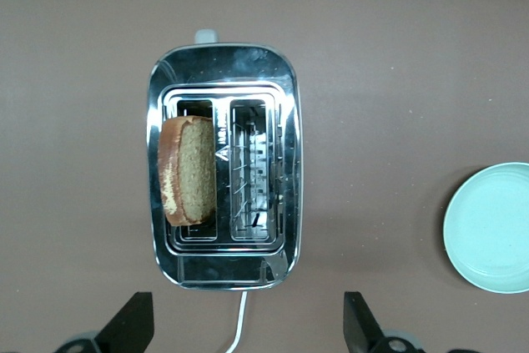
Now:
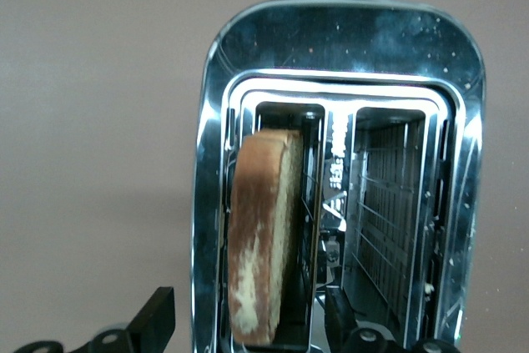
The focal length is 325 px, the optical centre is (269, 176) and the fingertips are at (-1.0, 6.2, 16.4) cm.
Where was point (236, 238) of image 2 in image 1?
[161, 165]
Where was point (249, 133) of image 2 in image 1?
[172, 117]
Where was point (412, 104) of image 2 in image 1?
[258, 96]
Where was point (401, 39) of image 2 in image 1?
[248, 63]
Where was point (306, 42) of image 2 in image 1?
[199, 68]
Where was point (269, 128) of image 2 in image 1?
[187, 115]
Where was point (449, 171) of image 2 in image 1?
[280, 130]
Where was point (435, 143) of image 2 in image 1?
[272, 116]
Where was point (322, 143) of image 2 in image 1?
[213, 121]
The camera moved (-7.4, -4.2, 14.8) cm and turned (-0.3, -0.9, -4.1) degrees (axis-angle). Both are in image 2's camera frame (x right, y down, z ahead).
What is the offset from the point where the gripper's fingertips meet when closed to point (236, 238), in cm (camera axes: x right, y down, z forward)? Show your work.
Match in image 1: (161, 165)
Lens distortion: small
Corrected for the turn = (161, 165) rotated by (0.3, 0.9, 4.1) degrees = (168, 156)
Disparity in y = 156 - 238 = -82 px
Pixels from centre = 156 - 176 = -20 px
Depth = (focal length * move down - pixels from centre * move ahead) / disparity = (325 * (-4.2) - (-20) * 14.8) / (-82) = (-1365 - (-296)) / (-82) = -1069 / (-82) = 13.0 cm
Right of the camera = (x - centre x) * depth / focal length = (236 - 269) * 13.0 / 325 = -1.3 cm
Down from the camera = (y - centre y) * depth / focal length = (238 - 176) * 13.0 / 325 = 2.5 cm
From the fingertips = (right, down, depth) - fingertips = (-1.3, 2.5, 13.0) - (-1.0, 6.2, 16.4) = (-0.3, -3.7, -3.4) cm
Between the fingers? no
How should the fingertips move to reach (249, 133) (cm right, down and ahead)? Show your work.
Match in image 1: (172, 117)
Lens distortion: small
Corrected for the turn = (172, 117) rotated by (0.3, 0.9, 4.1) degrees = (182, 109)
Disparity in x = 182 - 249 = -67 px
Pixels from centre = 182 - 269 = -87 px
Depth = (focal length * move right - pixels from centre * move ahead) / disparity = (325 * (-7.4) - (-87) * 14.8) / (-67) = (-2405 - (-1287.6)) / (-67) = -1117.4 / (-67) = 16.7 cm
Right of the camera = (x - centre x) * depth / focal length = (249 - 269) * 16.7 / 325 = -1.0 cm
Down from the camera = (y - centre y) * depth / focal length = (133 - 176) * 16.7 / 325 = -2.2 cm
From the fingertips = (right, down, depth) - fingertips = (-1.0, -2.2, 16.7) - (-1.0, 6.2, 16.4) = (0.0, -8.4, 0.3) cm
Between the fingers? no
